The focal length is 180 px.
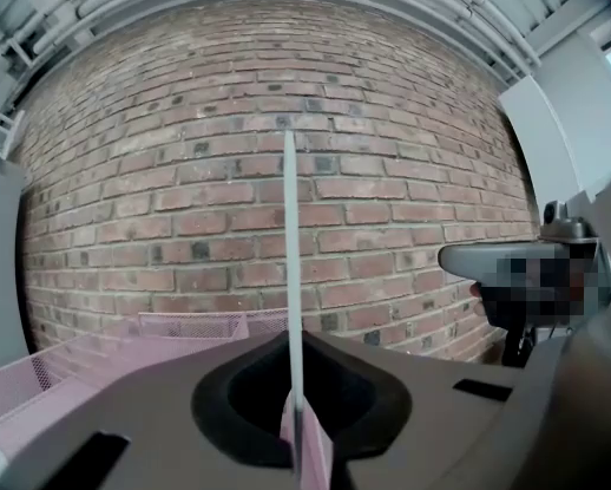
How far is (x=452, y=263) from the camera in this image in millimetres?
137

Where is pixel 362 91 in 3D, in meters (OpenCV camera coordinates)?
(0.176, -0.452, 0.419)

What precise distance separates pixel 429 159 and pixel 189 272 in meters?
0.691

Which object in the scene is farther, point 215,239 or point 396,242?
point 396,242

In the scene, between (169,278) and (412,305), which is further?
(412,305)

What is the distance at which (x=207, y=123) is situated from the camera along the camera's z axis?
34.3 cm

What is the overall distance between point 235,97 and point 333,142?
0.923ft

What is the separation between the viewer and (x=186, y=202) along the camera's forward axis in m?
0.330

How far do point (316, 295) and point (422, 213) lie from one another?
346 mm

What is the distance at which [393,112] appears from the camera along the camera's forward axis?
430 mm

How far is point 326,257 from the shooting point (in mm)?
373

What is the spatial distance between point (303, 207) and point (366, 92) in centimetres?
42.0

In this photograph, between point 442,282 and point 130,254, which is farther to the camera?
point 442,282

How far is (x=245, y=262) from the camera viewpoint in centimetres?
34.5

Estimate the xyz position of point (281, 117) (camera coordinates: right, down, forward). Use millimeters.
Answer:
(-55, -310, 373)

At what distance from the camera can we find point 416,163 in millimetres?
429

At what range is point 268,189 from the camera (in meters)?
0.359

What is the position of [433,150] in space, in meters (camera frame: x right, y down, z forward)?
(0.395, -0.285, 0.446)

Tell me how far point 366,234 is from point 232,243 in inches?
11.33

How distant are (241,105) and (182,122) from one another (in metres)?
0.157

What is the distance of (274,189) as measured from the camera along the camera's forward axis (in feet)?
1.184
